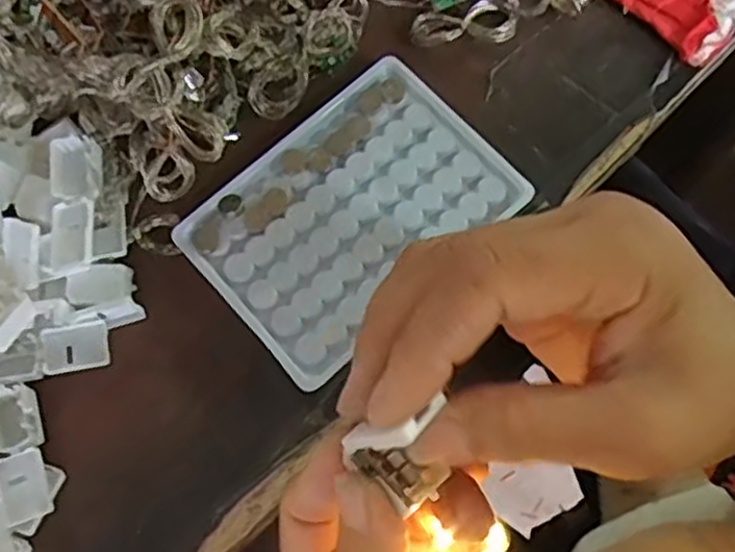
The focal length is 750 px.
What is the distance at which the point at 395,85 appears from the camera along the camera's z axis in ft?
1.116

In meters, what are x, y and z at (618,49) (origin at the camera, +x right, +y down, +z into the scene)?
(0.118, -0.106, 0.352)

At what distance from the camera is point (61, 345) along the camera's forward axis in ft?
1.056

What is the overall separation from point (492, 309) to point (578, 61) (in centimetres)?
21.3

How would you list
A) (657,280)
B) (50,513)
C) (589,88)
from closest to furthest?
(657,280)
(50,513)
(589,88)

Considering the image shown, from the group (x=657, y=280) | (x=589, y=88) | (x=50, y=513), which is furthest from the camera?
(x=589, y=88)

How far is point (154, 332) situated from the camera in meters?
0.329

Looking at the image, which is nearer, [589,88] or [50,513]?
[50,513]

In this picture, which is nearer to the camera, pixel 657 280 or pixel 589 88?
pixel 657 280

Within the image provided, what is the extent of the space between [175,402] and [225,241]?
0.236ft

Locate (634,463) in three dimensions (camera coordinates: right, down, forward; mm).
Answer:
(69, 49, 195)

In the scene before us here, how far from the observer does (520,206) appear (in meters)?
0.329

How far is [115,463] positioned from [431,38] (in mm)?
237

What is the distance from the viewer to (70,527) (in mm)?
306

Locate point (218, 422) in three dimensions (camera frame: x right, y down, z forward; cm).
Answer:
(-6.2, 6.1, 31.5)

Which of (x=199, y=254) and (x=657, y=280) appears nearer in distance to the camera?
(x=657, y=280)

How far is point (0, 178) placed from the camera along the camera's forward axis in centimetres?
31.9

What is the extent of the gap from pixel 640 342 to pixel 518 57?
20.3 centimetres

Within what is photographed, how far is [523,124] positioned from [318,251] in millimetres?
111

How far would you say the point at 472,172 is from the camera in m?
0.332

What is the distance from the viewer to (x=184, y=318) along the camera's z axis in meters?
0.332

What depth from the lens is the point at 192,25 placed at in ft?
0.961

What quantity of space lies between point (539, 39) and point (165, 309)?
0.215 metres
